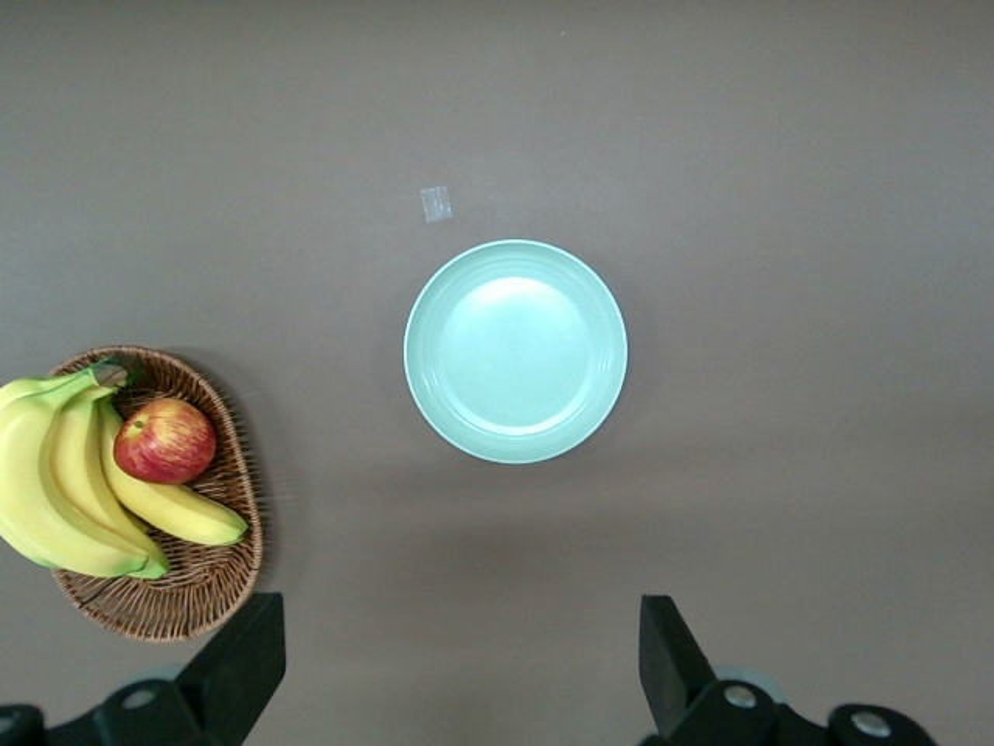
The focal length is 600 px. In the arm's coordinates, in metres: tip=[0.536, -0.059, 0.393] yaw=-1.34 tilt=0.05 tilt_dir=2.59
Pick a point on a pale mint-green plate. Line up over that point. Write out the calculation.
Pale mint-green plate: at (514, 353)
Where the gripper would land: (506, 394)
Offset right in the picture ≈ 0.008 m
Offset up in the picture ≈ 0.037 m
Picture right, in the arm's axes = (cos(yaw), sin(yaw)) = (cos(-1.34), sin(-1.34)) = (0.229, -0.973)
Picture up, in the arm's axes = (-sin(yaw), cos(yaw)) = (0.973, 0.229)
Move = offset right * picture right + offset up * picture up = 0.008 * (0.229, -0.973) + 0.037 * (0.973, 0.229) = (0.038, 0.001) m
New position = tip + move = (0.536, -0.059) + (0.038, 0.001) = (0.574, -0.058) m
Length of the move = sqrt(0.038^2 + 0.001^2) = 0.038 m
Lined up before moving (within 0.02 m)? 0.038 >= 0.02, so no
